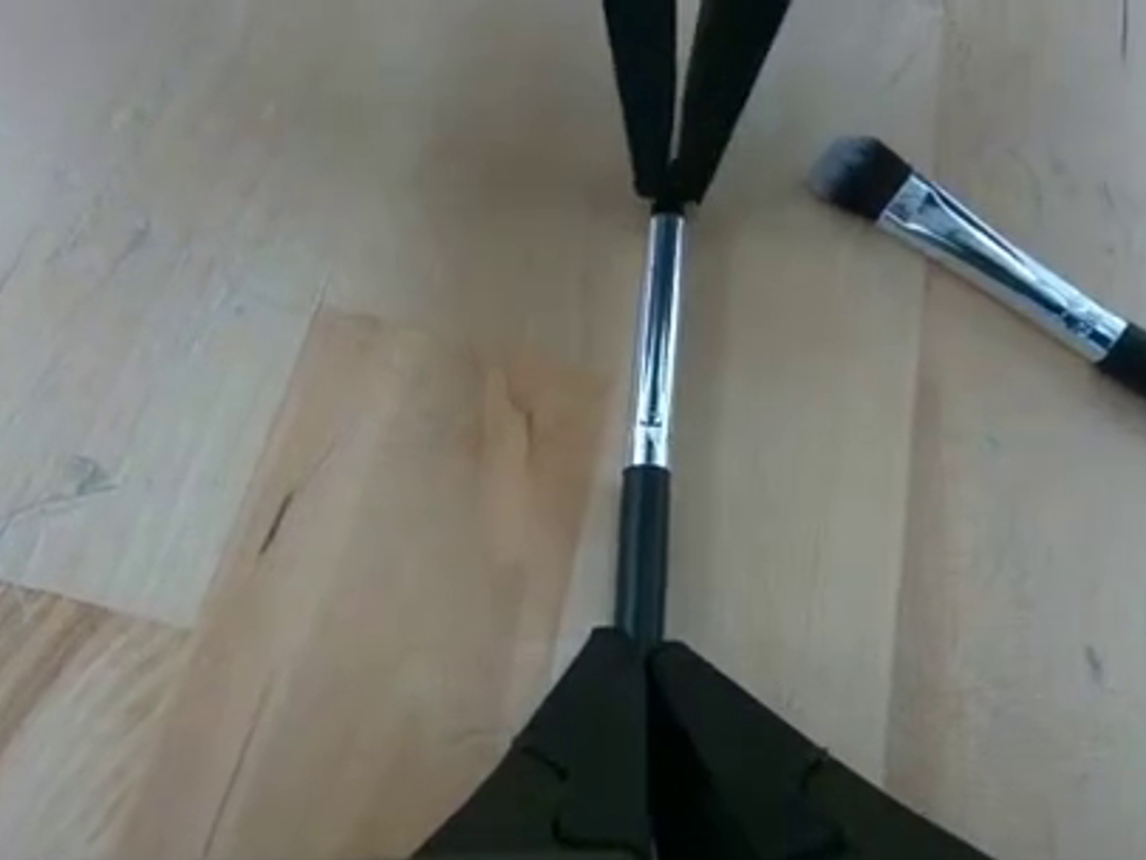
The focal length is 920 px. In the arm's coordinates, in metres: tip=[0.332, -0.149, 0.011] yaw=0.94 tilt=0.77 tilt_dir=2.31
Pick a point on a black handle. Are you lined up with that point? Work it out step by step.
Black handle: pixel (635, 578)
Where the gripper would land if lowered vertically: (649, 679)
Offset right in the image ≈ -0.003 m
Offset up in the image ≈ 0.011 m
Image right, in the arm's axes = (cos(yaw), sin(yaw)) = (cos(0.94), sin(0.94)) = (0.590, 0.808)
Image up, in the arm's axes = (-sin(yaw), cos(yaw)) = (-0.808, 0.590)
Move = offset right × image right + offset up × image up = -0.003 × (0.590, 0.808) + 0.011 × (-0.808, 0.590) = (-0.011, 0.004) m
Target = tip + move = (0.332, -0.149) + (-0.011, 0.004) = (0.321, -0.145) m
Length of the move = √((-0.011)² + 0.004²) = 0.012 m
Lined up (within 0.02 m)? 0.012 < 0.02, so yes
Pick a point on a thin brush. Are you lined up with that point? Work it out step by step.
Thin brush: pixel (643, 369)
Where the gripper would land if lowered vertically: (649, 679)
Offset right in the image ≈ -0.001 m
Offset up in the image ≈ 0.042 m
Image right, in the arm's axes = (cos(yaw), sin(yaw)) = (cos(0.94), sin(0.94)) = (0.590, 0.808)
Image up, in the arm's axes = (-sin(yaw), cos(yaw)) = (-0.808, 0.590)
Move = offset right × image right + offset up × image up = -0.001 × (0.590, 0.808) + 0.042 × (-0.808, 0.590) = (-0.035, 0.024) m
Target = tip + move = (0.332, -0.149) + (-0.035, 0.024) = (0.297, -0.125) m
Length of the move = √((-0.035)² + 0.024²) = 0.042 m
Lined up (within 0.02 m)? 0.042 ≥ 0.02, so no
